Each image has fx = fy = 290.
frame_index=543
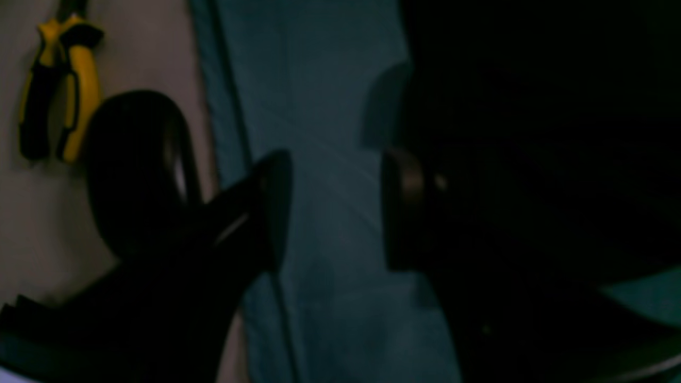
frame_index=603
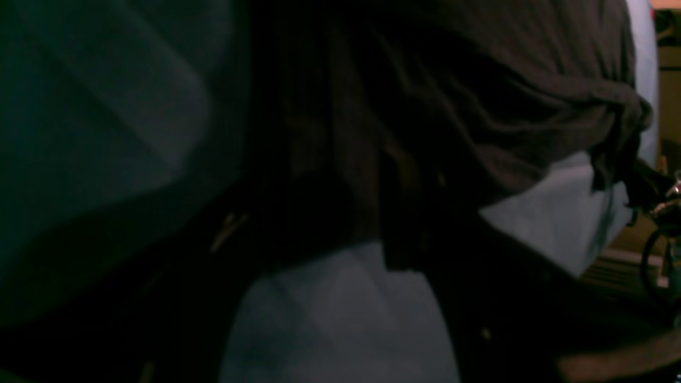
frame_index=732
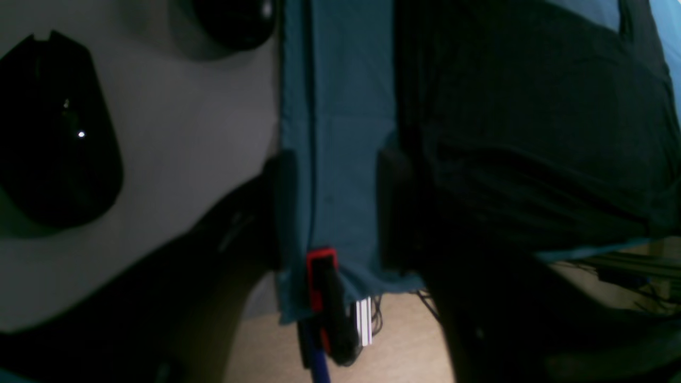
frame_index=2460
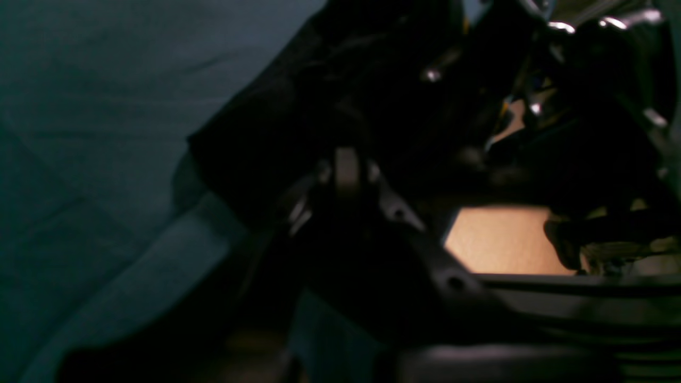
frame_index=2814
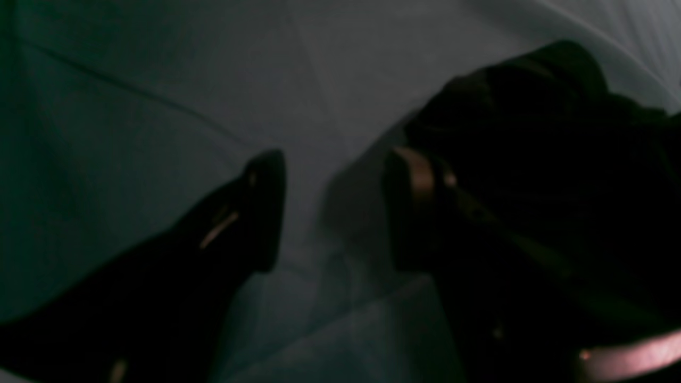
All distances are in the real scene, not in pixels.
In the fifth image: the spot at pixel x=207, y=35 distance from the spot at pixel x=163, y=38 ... 2.2 cm
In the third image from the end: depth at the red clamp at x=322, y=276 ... 24.7 cm
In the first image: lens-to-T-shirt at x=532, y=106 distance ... 18.5 cm
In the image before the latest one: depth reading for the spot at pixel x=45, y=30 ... 15.4 cm
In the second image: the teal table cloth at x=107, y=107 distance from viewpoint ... 8.1 cm
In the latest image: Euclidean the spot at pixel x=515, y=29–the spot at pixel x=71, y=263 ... 30.9 cm
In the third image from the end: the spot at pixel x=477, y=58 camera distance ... 34.2 cm
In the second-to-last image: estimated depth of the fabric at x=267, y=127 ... 16.0 cm
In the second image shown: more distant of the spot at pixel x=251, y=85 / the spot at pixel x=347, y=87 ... the spot at pixel x=347, y=87
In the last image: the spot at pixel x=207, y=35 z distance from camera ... 15.8 cm
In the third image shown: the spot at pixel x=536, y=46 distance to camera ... 38.2 cm
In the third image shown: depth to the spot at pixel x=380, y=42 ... 29.5 cm
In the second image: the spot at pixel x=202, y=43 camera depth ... 9.4 cm
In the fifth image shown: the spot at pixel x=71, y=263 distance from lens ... 14.2 cm
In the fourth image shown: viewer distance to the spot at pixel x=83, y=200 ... 14.8 cm
